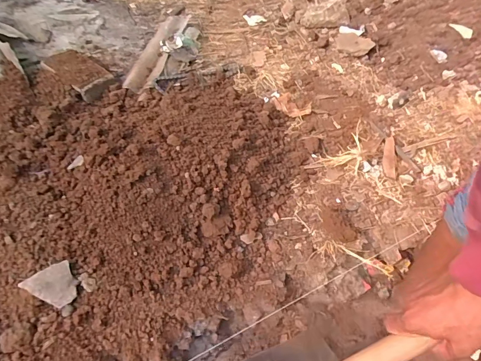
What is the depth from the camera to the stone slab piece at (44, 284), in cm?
61.8
